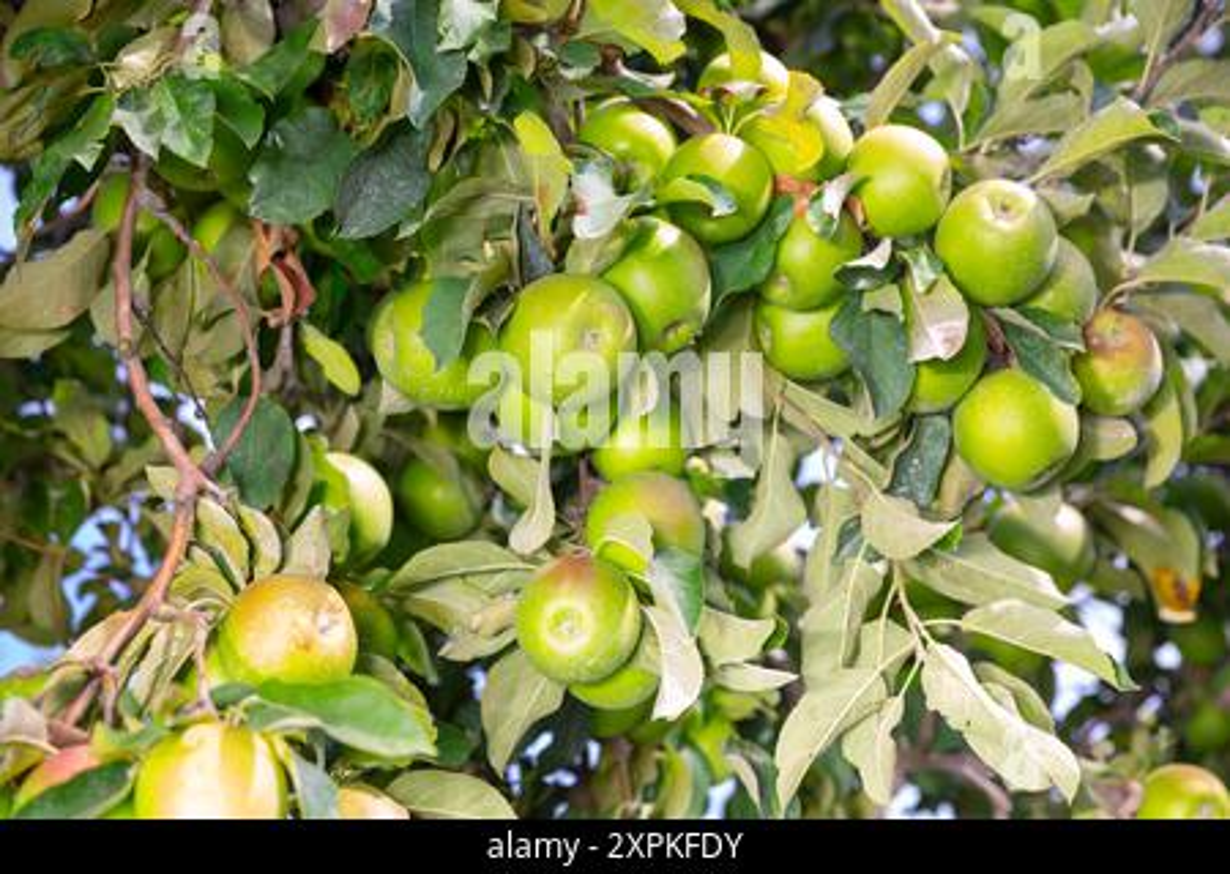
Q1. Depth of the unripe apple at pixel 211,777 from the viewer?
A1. 105.0 centimetres

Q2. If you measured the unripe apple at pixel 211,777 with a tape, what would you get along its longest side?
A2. 6.2 centimetres

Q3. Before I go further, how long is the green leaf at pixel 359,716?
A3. 7.7 centimetres

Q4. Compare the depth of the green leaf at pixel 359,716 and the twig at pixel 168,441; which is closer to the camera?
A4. the green leaf

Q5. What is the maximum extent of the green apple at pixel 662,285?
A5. 7.2 centimetres

